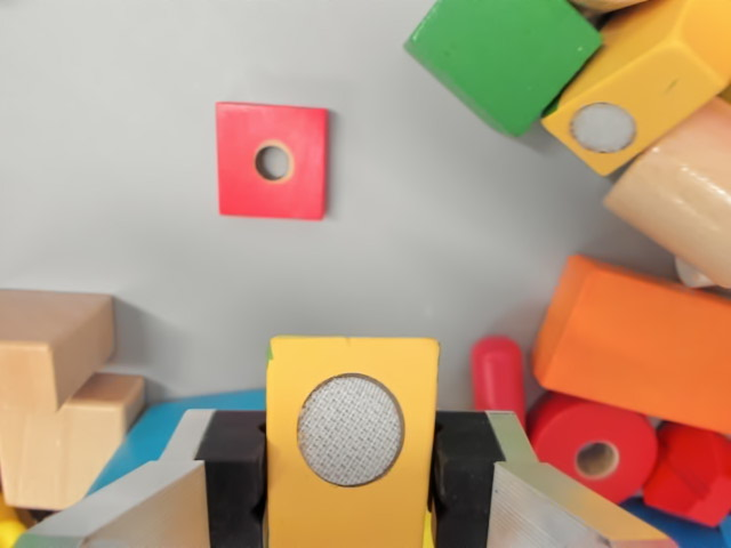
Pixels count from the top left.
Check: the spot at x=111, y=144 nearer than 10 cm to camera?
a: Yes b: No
b: No
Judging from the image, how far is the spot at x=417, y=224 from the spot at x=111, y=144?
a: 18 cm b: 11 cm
b: 11 cm
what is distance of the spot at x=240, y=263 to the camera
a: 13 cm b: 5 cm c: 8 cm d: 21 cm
d: 21 cm
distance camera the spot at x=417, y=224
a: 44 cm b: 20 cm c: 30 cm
b: 20 cm
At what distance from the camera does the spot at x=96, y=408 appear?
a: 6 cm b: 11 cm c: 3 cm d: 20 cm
d: 20 cm
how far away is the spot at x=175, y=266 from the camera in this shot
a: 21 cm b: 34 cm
a: 21 cm
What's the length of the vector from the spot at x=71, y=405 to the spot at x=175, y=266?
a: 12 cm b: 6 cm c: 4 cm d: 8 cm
b: 6 cm
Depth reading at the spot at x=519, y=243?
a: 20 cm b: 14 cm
a: 20 cm
